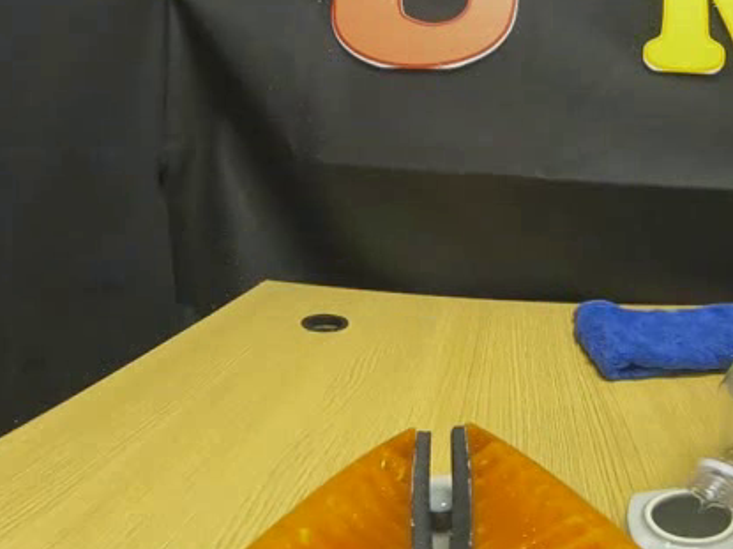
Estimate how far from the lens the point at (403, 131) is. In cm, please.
From the lens, the point at (403, 131) is about 72.9 cm away.
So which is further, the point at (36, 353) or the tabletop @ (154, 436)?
Comparing the point at (36, 353) with the tabletop @ (154, 436), the object at greater depth is the point at (36, 353).
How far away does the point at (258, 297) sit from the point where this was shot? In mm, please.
The estimated depth of the point at (258, 297) from the camera is 732 mm.
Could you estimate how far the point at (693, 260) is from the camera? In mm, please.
Measured from the camera, the point at (693, 260) is 635 mm away.
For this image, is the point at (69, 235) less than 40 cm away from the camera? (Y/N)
N
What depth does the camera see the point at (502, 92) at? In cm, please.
The camera sees the point at (502, 92) at a depth of 67.4 cm.
